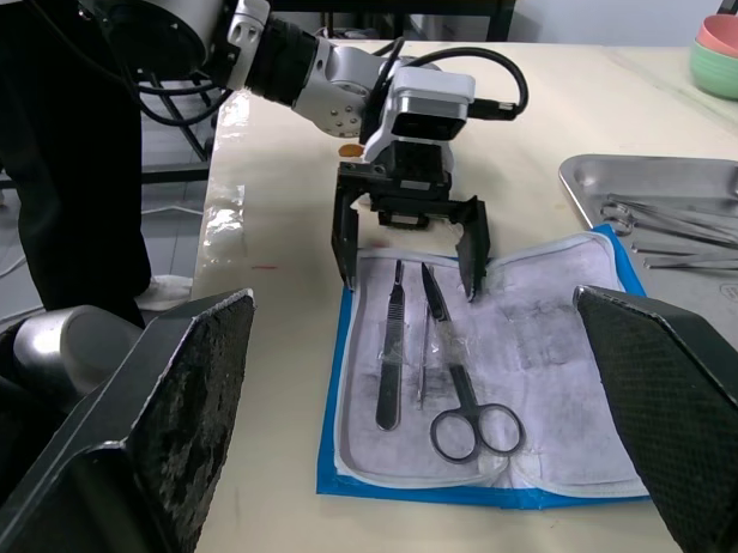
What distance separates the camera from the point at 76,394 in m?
0.37

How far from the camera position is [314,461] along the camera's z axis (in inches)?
8.55

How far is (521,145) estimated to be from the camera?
45.9 cm

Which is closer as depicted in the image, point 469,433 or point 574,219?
point 469,433

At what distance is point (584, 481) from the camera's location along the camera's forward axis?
206 mm

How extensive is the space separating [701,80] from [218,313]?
0.77 meters

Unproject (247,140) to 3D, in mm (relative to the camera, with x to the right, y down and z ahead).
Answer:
(-116, -130, 446)

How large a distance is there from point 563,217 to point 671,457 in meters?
0.33

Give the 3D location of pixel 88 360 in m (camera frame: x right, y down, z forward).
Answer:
(-0.234, 0.070, 0.388)

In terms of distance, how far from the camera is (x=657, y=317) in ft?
0.24

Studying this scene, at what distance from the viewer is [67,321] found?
1.290 ft

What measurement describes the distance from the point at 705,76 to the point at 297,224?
606mm

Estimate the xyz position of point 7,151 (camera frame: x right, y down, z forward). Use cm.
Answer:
(-54.3, -18.8, 69.7)

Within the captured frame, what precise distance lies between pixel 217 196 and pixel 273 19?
5.39 inches

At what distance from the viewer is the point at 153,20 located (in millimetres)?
277

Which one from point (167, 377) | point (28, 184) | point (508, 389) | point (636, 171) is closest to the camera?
point (167, 377)

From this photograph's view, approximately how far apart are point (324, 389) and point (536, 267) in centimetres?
16.1

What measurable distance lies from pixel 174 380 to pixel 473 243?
0.26 metres

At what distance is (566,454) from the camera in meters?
0.22

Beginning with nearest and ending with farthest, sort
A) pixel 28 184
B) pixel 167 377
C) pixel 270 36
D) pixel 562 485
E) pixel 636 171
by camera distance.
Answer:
pixel 167 377 → pixel 562 485 → pixel 270 36 → pixel 636 171 → pixel 28 184

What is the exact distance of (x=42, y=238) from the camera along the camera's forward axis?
79.3cm

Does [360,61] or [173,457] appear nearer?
[173,457]

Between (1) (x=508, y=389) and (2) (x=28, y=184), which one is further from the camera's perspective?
(2) (x=28, y=184)
